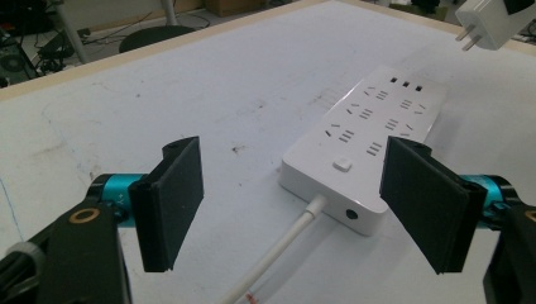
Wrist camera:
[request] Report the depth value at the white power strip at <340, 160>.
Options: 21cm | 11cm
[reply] 21cm
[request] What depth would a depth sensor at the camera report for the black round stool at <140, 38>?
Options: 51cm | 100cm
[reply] 100cm
